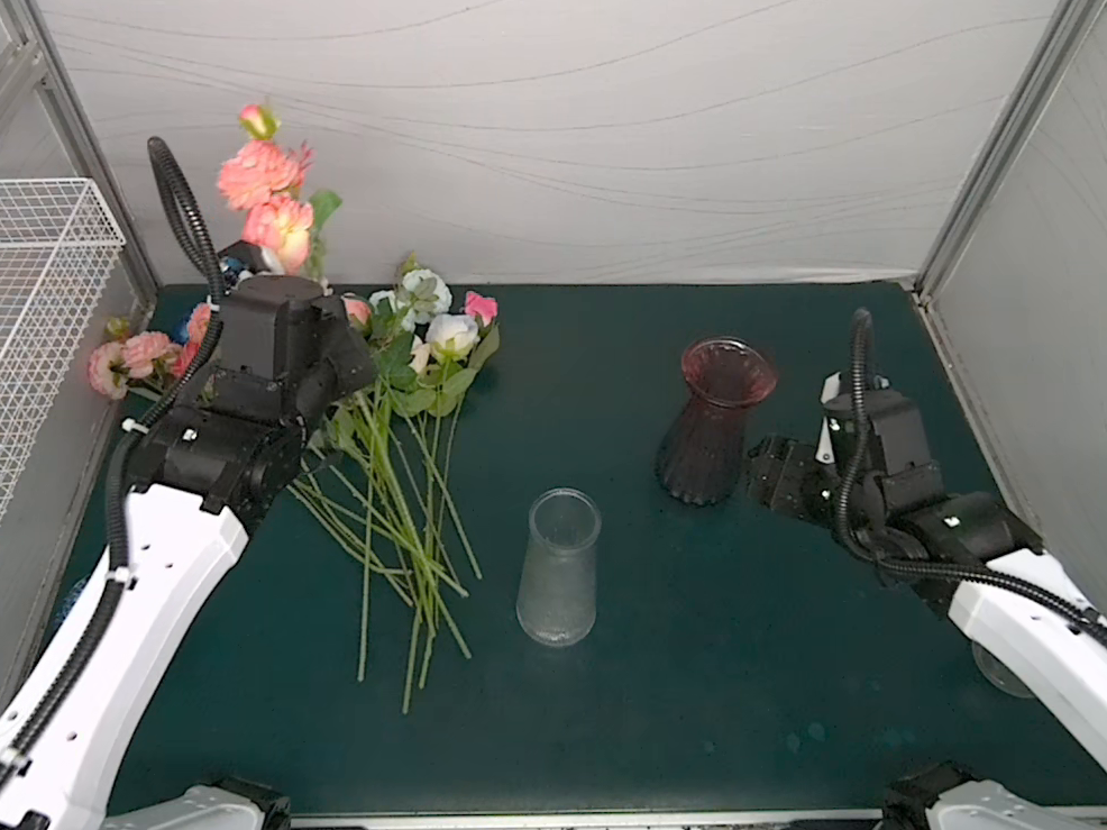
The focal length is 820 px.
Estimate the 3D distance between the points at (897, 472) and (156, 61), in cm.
93.0
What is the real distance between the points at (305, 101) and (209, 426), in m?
0.671
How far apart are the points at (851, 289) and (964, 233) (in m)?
0.169
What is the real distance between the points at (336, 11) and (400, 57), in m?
0.090
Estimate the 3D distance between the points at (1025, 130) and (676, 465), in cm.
62.8
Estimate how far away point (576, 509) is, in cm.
78.4
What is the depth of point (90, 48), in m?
0.983
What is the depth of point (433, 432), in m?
1.064
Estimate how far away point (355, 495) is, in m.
0.977
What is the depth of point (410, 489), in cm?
99.1
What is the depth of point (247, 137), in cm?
74.3
